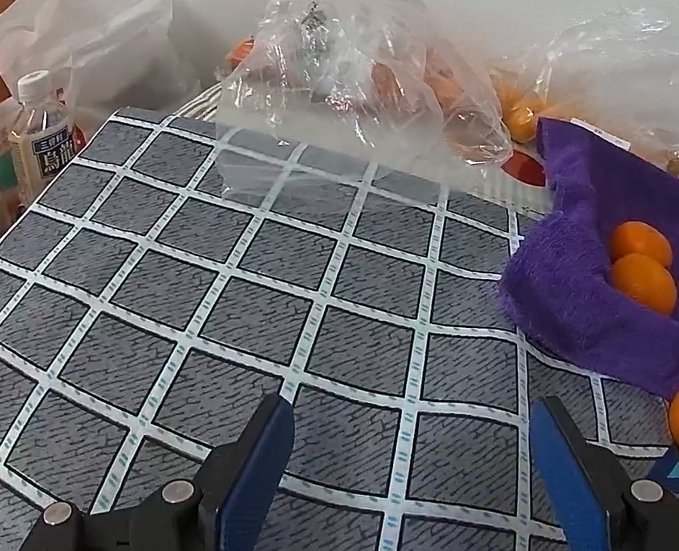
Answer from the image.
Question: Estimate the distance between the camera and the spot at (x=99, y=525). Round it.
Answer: 7 cm

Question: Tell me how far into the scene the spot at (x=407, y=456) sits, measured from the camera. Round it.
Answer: 14 cm

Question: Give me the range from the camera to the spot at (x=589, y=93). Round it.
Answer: 33 cm

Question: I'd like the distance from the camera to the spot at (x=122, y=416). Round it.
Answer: 13 cm

